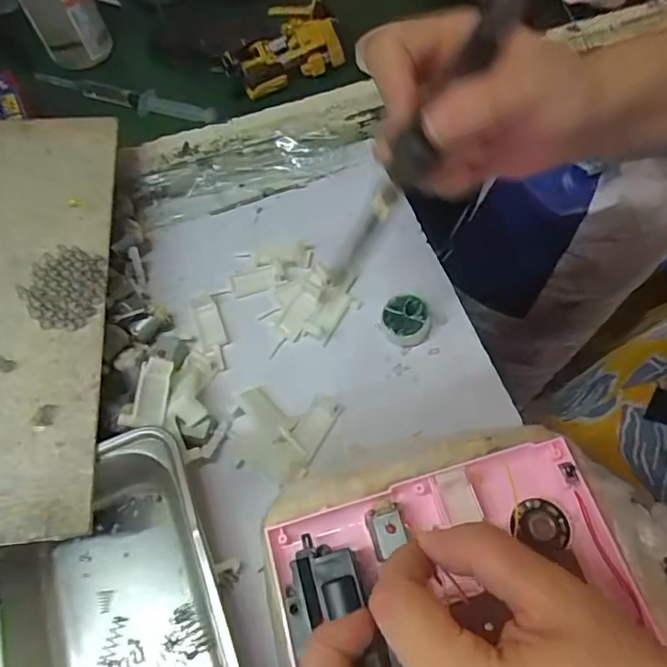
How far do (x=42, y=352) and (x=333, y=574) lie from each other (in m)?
0.21

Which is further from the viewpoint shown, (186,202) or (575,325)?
(575,325)

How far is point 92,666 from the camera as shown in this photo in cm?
28.2

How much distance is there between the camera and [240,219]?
1.407 feet

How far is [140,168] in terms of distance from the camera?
1.432 ft

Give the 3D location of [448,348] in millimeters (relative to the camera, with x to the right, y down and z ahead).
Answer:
(77, 10, 356)

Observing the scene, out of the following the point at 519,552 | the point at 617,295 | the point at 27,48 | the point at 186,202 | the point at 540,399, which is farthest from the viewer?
the point at 540,399

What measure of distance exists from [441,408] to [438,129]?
0.584 ft

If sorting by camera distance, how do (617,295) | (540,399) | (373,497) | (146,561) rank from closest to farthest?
(373,497) → (146,561) → (617,295) → (540,399)

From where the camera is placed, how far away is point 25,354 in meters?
0.32

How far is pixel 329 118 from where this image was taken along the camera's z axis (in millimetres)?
449

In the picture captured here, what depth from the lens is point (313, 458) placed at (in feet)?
1.07

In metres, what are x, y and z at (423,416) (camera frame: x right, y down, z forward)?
(0.057, 0.052, 0.335)

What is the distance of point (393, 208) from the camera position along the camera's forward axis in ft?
0.77

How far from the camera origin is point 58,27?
1.619 ft

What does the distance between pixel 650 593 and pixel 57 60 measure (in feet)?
2.10

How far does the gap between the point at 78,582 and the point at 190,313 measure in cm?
18.0

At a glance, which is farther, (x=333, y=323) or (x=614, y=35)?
(x=614, y=35)

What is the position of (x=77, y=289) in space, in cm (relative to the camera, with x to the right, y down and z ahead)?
(-16.0, -2.7, 33.5)

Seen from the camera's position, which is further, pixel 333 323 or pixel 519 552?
pixel 333 323

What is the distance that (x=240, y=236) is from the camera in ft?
1.37

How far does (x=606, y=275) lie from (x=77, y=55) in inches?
25.27

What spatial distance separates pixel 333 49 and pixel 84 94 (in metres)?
0.24
